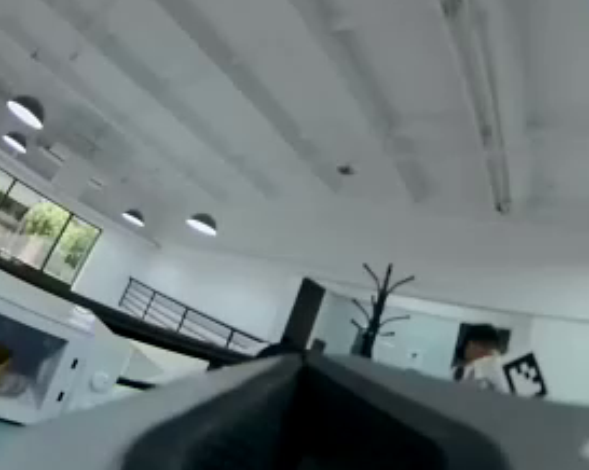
Work out how far the spot at 147,169 is from the camera's viewpoint. (Unit: meters) Digits only. 6.61
Work out how far the spot at 354,85 is from the camera's viewpoint. (Unit: meters) Digits only. 3.04
Work out how far the spot at 188,113 is from the camera's viewpoint. (Unit: meters) Digits only. 4.69
Work out how far the spot at 57,380 is from the camera's viewpoint. (Unit: meters) Digits only. 0.58
Work out how far the spot at 432,104 is from the camera's viewpoint. (Unit: meters) Digits only. 3.08
Work out how far the spot at 521,115 is from the camera's viewpoint. (Unit: meters) Digits only. 2.48
Next, the distance between the spot at 432,104 and the spot at 354,85. (Unit: meters) Digits only. 0.84
How much distance separates the camera from the spot at 495,218? (Unit: meters) Digits only. 4.16
